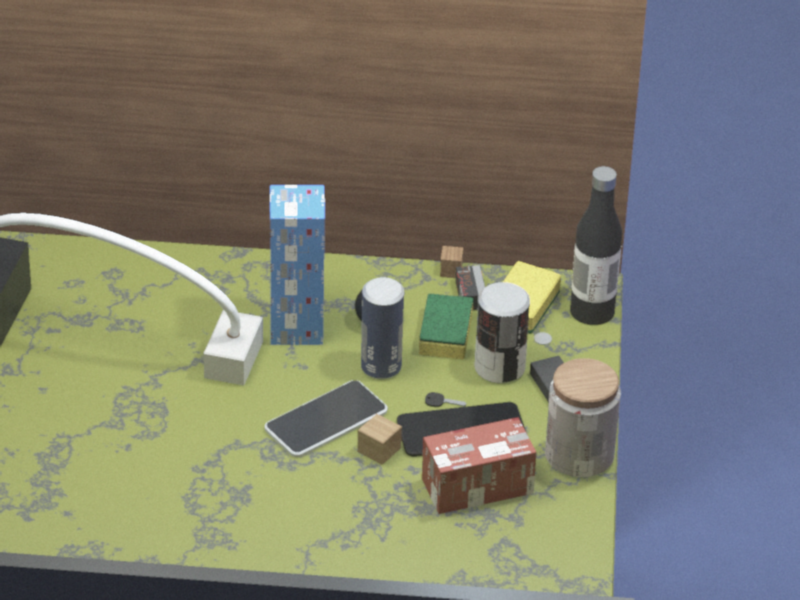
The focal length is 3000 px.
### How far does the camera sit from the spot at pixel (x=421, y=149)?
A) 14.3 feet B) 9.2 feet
A

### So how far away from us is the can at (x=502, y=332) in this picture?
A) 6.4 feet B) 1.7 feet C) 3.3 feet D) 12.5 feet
D

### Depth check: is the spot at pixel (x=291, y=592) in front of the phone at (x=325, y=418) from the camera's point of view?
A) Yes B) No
A

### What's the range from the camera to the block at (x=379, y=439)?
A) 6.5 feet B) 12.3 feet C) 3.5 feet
B

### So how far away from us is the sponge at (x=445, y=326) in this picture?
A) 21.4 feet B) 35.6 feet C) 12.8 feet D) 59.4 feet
C

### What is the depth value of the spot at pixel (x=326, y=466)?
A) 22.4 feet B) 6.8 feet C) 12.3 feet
C

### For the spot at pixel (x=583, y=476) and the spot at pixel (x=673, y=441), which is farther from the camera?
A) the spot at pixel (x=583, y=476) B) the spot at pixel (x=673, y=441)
B

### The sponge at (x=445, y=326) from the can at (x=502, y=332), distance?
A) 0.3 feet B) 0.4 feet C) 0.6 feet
B

